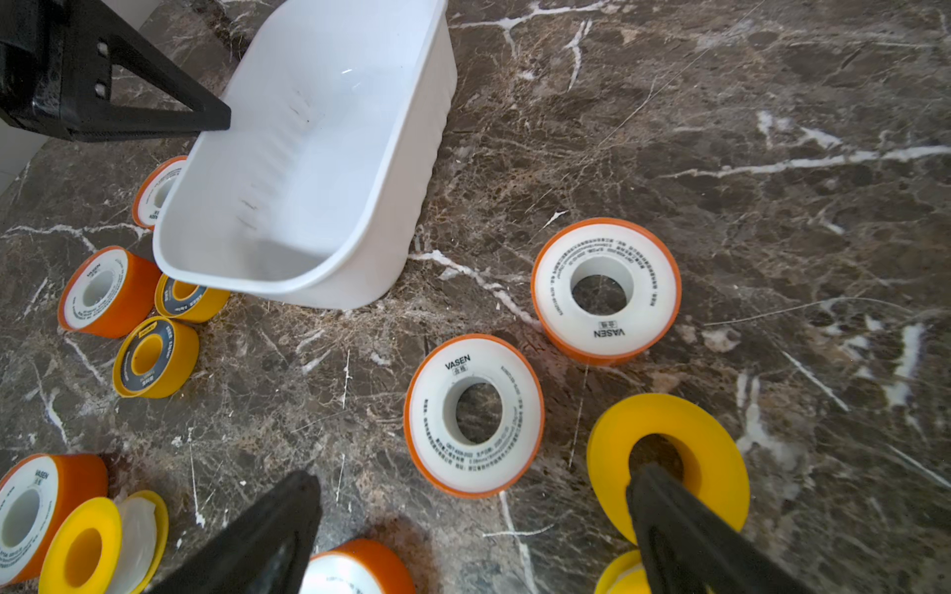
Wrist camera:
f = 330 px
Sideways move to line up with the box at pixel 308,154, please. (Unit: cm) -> Left: 14.7 cm
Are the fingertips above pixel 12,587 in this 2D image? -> Yes
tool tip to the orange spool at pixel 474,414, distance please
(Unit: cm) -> Approximately 9.4 cm
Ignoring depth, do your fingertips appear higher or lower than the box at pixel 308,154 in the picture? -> Lower
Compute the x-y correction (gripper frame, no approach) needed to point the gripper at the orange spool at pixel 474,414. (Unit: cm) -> Left: 0.1 cm, then down: 5.3 cm
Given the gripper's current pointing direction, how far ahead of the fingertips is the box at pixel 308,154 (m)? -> Approximately 0.247 m
